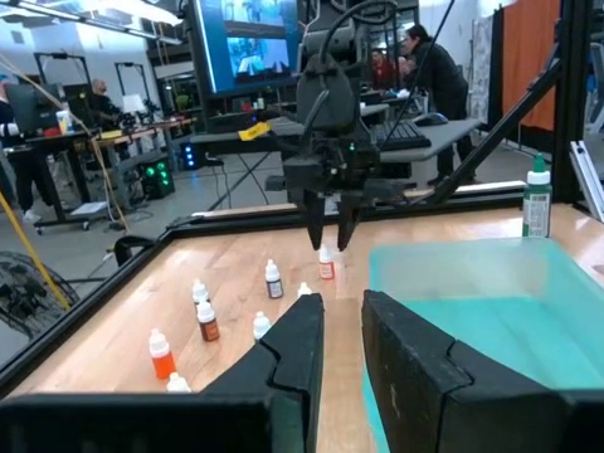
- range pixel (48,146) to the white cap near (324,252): 385.0 centimetres
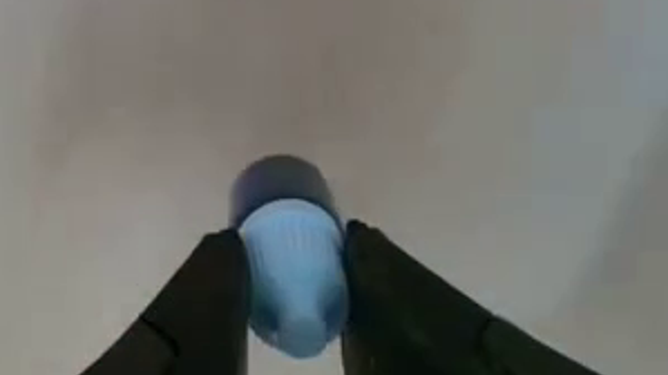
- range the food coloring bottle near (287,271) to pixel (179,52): 6.7 centimetres
